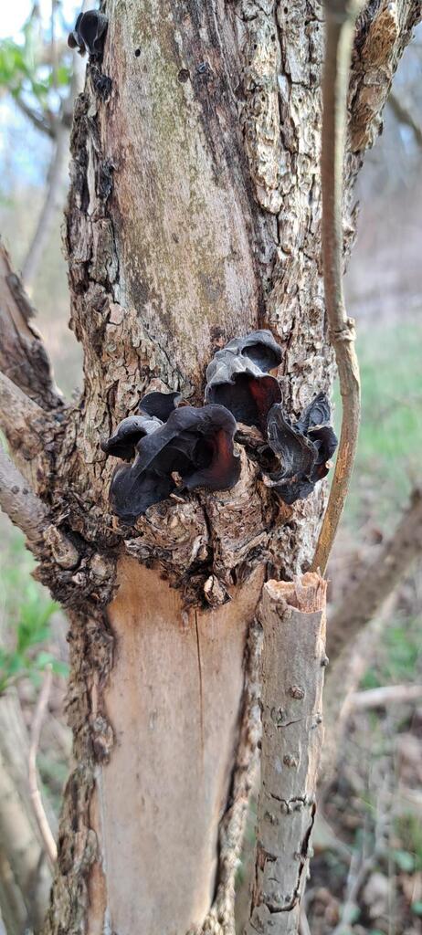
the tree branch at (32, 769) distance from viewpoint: 519 mm
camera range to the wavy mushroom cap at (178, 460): 304 mm
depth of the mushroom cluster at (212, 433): 297 mm
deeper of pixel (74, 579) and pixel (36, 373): Pixel (36, 373)
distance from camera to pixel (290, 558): 368 mm
